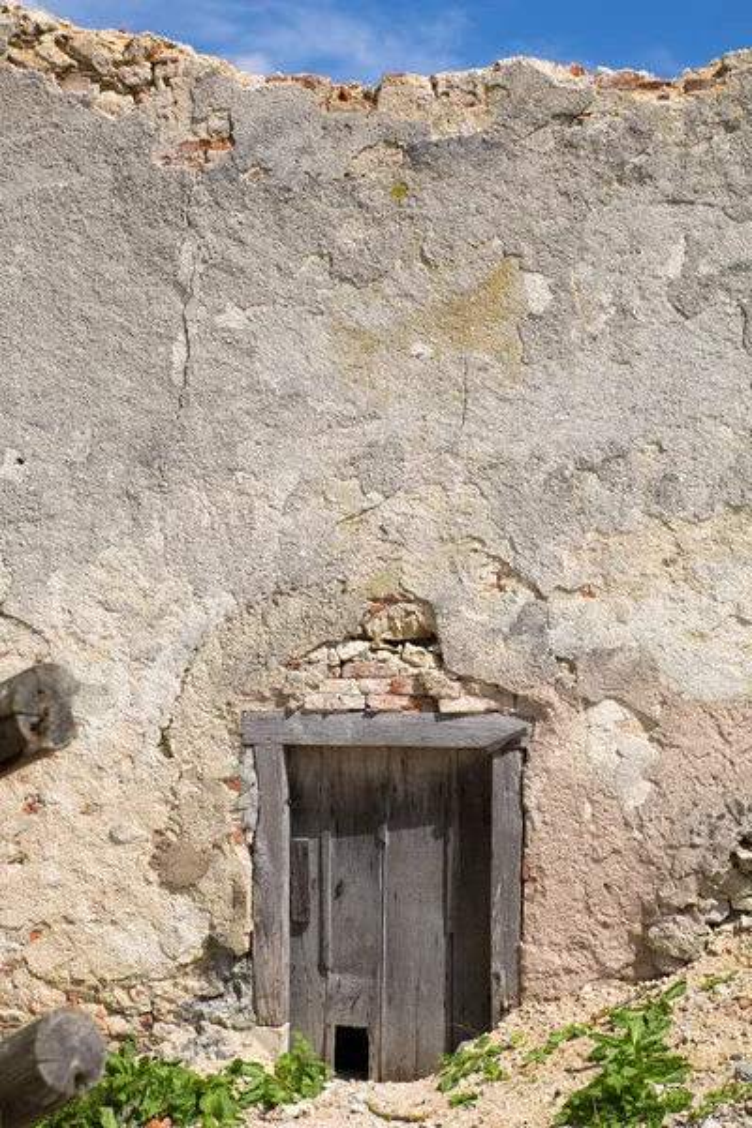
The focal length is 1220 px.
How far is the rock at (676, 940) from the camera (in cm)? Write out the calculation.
Opposite edges: (643, 941), (707, 941)
Physical size ≈ 24.1 cm
Size in pixels = 707 − 643 = 64 px
Distance = focal length × physical size ÷ size in pixels = 1220 × 24.1 ÷ 64 = 459.4 cm
